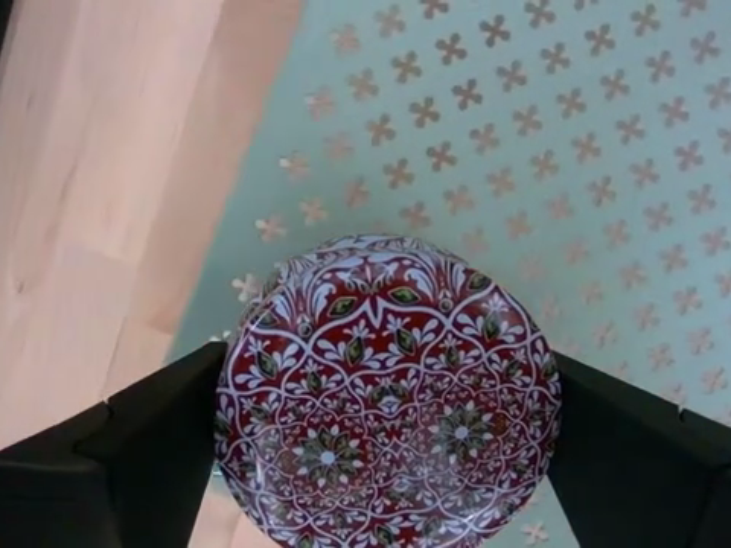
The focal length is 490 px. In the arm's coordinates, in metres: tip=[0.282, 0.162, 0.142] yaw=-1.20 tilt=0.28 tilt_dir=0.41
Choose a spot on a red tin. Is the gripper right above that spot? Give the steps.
Red tin: at (389, 391)
Where the gripper would land: (372, 364)
Offset right in the picture: about 0.001 m
Offset up in the picture: about 0.001 m
Picture right, in the arm's axes = (cos(yaw), sin(yaw)) = (cos(-1.20), sin(-1.20)) = (0.362, -0.932)
Picture up, in the arm's axes = (-sin(yaw), cos(yaw)) = (0.932, 0.362)
Move = offset right * picture right + offset up * picture up = 0.001 * (0.362, -0.932) + 0.001 * (0.932, 0.362) = (0.001, -0.001) m
Target = tip + move = (0.282, 0.162) + (0.001, -0.001) = (0.283, 0.161) m
Distance to move = sqrt(0.001^2 + (-0.001)^2) = 0.001 m
Lined up (within 0.02 m)? 0.001 < 0.02, so yes
